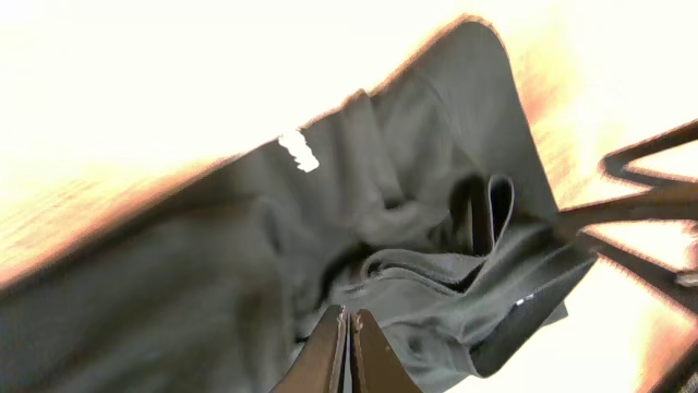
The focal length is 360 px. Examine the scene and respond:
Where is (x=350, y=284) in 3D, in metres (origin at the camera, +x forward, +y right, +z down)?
(0.192, 0.000, 0.047)

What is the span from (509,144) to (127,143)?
0.253 metres

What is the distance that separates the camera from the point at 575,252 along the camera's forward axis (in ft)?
0.783

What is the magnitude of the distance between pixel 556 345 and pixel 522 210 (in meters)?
0.170

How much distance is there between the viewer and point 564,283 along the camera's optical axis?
262 millimetres

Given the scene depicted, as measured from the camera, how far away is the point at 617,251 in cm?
18.0

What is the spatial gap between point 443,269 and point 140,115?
183mm

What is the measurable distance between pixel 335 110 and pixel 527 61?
6.56 inches

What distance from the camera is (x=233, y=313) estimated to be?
7.75 inches

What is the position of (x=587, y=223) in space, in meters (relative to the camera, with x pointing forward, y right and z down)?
(0.187, 0.126, 0.014)

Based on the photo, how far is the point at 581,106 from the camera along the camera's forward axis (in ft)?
1.004

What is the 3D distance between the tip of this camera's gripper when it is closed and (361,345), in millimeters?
26

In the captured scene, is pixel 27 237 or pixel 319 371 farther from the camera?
pixel 27 237

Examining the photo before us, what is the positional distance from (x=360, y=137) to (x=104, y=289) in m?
0.161

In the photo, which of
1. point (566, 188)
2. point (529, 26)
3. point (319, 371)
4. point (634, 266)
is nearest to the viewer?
point (319, 371)

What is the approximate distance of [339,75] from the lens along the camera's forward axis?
225 mm

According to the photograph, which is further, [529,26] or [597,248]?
[529,26]

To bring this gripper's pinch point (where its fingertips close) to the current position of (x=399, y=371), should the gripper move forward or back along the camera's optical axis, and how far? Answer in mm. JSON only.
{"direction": "back", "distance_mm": 34}

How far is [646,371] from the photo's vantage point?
402mm

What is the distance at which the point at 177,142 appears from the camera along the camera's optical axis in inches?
7.76

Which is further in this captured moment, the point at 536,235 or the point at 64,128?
the point at 536,235

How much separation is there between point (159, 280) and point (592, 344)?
15.93 inches

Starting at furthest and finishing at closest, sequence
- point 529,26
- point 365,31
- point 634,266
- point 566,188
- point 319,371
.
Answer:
point 566,188 → point 529,26 → point 365,31 → point 634,266 → point 319,371

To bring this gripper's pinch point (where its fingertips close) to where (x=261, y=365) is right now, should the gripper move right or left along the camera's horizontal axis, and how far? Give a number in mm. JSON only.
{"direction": "left", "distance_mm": 49}

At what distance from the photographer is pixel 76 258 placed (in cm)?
18.4

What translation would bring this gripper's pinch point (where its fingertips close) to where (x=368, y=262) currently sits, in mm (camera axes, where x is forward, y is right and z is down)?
(95, 10, 1)

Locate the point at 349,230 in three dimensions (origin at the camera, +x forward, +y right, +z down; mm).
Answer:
(198, 0, 19)
